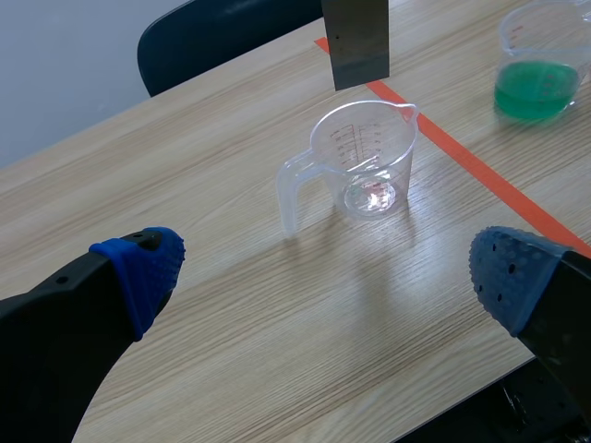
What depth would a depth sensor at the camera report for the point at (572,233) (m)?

0.306

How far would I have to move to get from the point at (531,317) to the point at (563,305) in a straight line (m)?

0.011

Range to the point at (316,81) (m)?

0.524

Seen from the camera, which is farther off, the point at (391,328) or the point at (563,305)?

point at (391,328)

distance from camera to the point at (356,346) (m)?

0.294

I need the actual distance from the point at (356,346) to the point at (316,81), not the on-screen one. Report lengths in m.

0.385

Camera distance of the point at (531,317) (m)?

0.088

